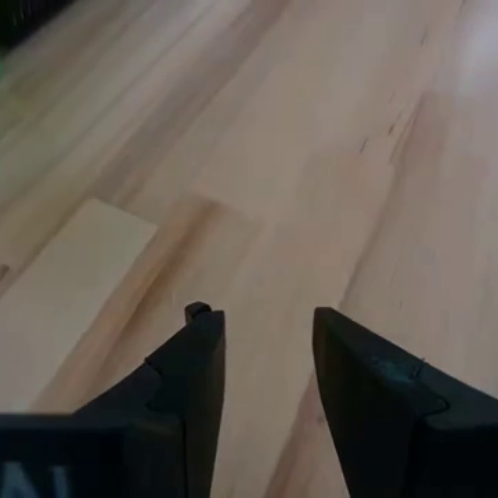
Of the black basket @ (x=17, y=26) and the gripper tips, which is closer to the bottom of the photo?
the gripper tips
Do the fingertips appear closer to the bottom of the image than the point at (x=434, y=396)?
no
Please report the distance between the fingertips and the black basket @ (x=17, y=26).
roughly 0.292m
